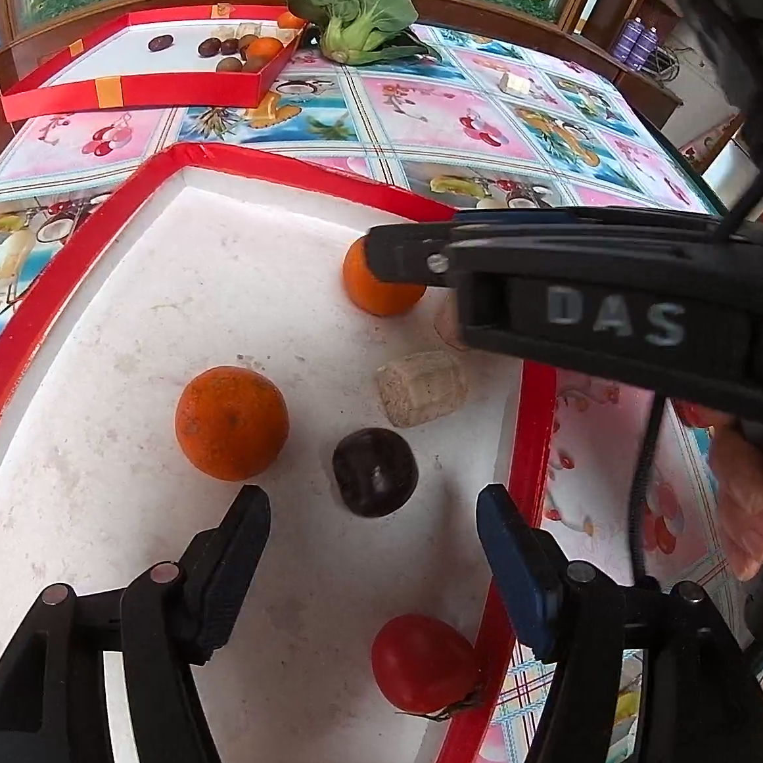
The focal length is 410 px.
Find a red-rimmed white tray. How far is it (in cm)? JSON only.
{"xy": [64, 298], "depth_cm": 13.3}
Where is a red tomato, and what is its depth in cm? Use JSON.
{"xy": [426, 664], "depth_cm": 9.5}
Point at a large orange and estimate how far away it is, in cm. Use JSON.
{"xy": [232, 422], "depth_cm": 11.0}
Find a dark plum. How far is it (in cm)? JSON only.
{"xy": [374, 472], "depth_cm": 12.0}
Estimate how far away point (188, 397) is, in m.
0.111
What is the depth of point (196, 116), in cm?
22.6
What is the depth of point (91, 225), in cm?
13.6
